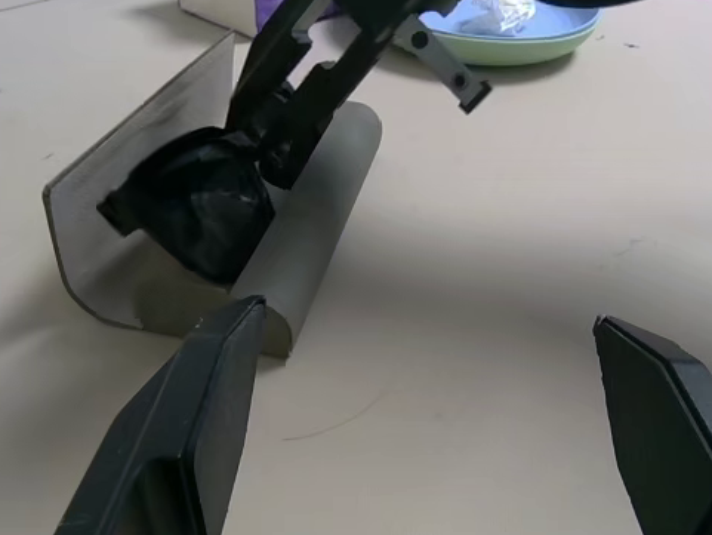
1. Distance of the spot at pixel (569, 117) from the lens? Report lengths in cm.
~36.7 centimetres
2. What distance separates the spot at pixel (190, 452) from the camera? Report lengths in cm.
~7.9 centimetres
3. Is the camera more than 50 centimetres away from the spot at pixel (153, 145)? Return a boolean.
false
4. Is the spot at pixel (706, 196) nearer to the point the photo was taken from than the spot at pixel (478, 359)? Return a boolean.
false
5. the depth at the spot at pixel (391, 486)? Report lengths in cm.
~17.8 centimetres
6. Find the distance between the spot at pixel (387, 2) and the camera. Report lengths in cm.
~21.5 centimetres
